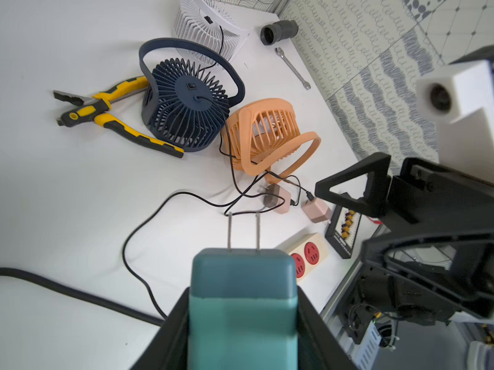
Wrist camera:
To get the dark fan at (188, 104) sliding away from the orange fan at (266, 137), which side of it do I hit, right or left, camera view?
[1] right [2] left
[1] right
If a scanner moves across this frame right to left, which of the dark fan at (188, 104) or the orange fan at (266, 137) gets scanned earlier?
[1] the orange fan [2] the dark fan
[1] the orange fan
